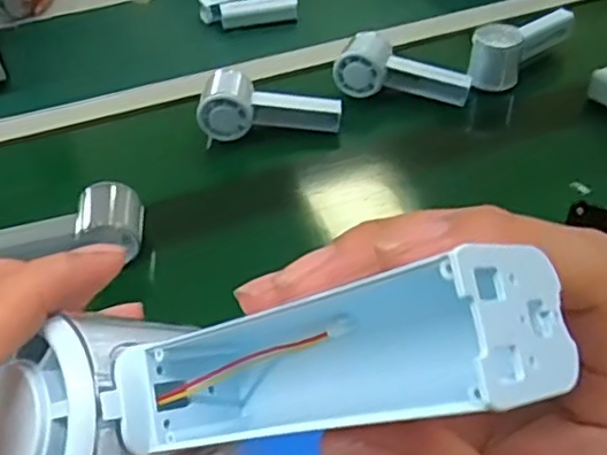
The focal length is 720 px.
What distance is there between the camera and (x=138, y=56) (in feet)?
3.08

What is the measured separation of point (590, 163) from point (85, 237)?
0.56 m

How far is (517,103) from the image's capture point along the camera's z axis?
0.91m

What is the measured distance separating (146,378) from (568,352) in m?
0.10

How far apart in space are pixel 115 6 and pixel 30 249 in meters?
0.54

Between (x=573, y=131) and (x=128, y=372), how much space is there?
785mm

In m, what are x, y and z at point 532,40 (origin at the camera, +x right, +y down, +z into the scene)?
(0.276, -0.225, 0.878)

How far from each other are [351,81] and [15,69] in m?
0.43

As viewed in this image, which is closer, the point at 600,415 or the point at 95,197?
the point at 600,415

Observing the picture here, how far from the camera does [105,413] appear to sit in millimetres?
166

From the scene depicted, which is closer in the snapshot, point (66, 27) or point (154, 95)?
point (154, 95)

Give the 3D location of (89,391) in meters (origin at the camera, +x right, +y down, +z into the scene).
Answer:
(-0.050, 0.038, 0.166)

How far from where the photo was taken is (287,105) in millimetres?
769

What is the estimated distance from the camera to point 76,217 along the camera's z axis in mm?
638

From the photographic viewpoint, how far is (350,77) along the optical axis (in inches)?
31.96

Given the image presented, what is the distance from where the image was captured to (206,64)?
917 mm

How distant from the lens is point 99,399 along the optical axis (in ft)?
0.55

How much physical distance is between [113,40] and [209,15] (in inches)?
5.30

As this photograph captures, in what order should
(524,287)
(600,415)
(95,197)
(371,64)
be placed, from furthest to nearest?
(371,64)
(95,197)
(600,415)
(524,287)

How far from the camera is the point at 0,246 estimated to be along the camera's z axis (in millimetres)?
628

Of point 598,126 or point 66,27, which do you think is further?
point 66,27

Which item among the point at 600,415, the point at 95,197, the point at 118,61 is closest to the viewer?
the point at 600,415

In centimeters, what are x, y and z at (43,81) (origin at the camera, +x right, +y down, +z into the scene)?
(-32.8, -18.4, 90.2)
